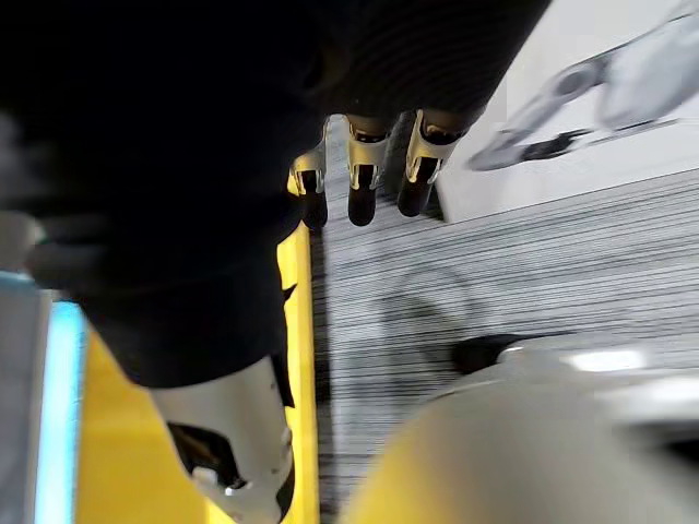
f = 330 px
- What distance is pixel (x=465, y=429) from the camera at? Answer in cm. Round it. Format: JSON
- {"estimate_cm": 11}
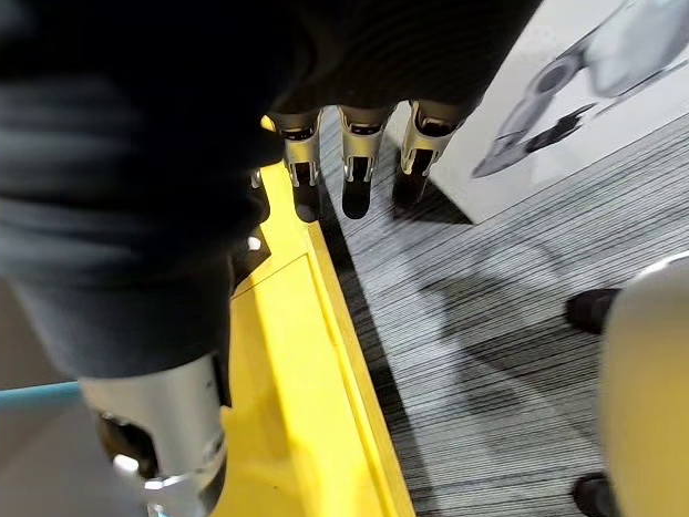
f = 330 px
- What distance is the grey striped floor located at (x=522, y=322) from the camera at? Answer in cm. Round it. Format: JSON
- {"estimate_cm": 53}
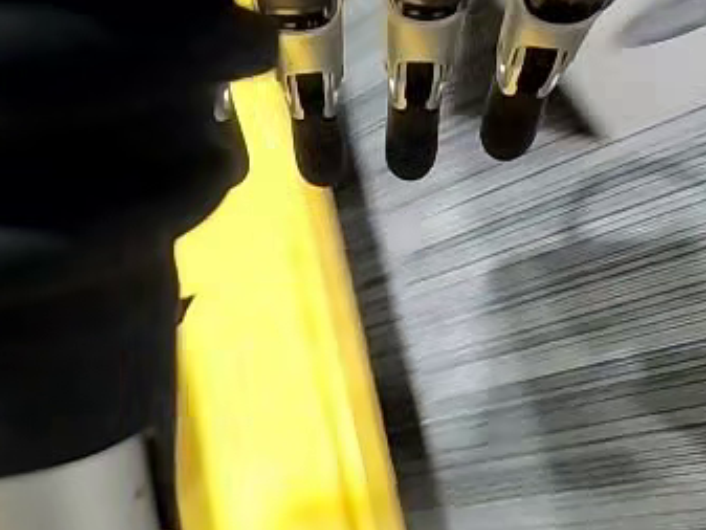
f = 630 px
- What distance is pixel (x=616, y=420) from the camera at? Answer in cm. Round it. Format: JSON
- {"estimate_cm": 54}
